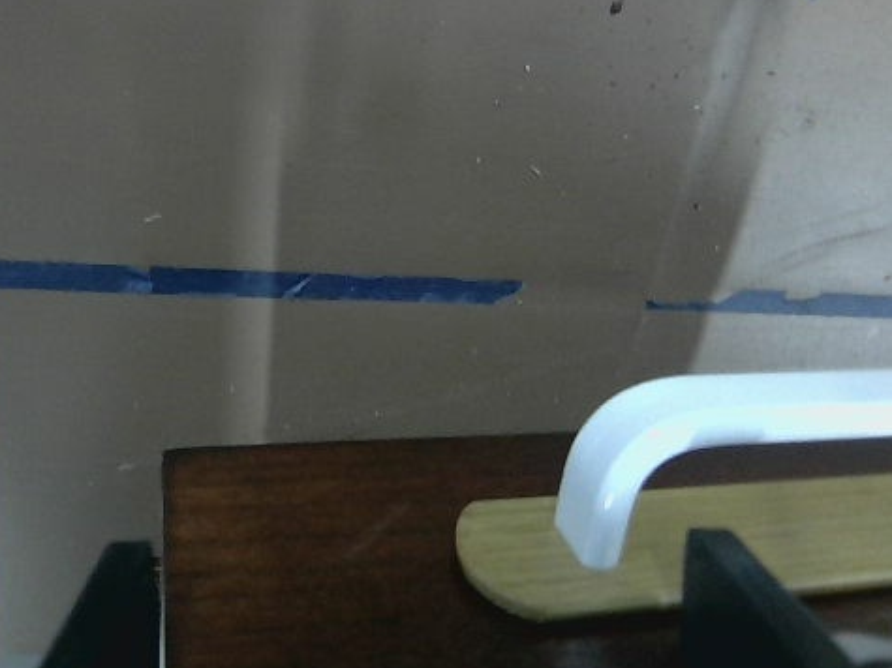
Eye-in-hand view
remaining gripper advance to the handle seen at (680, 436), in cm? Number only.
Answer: 1.0
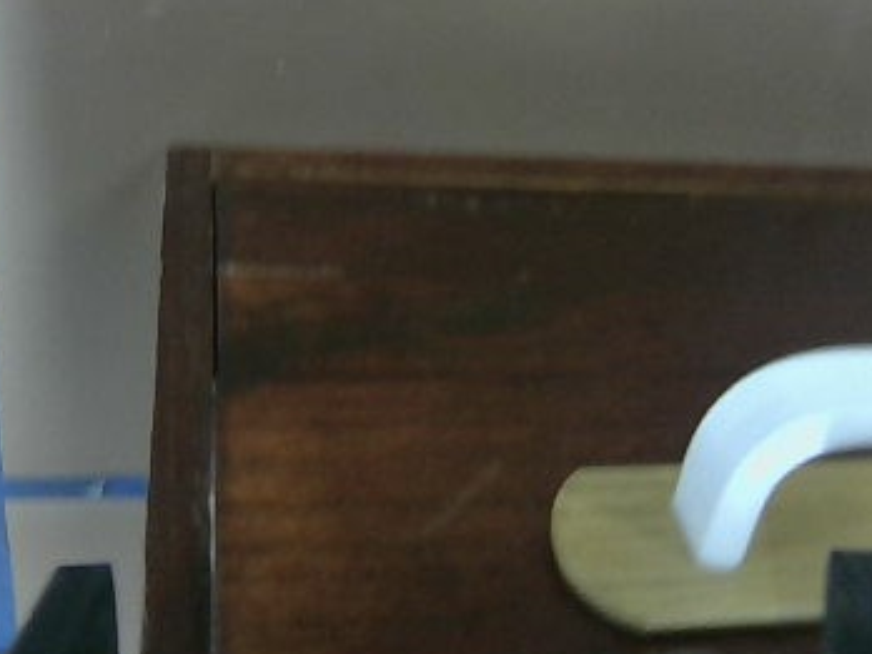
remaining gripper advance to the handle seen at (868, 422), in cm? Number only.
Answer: 4.2
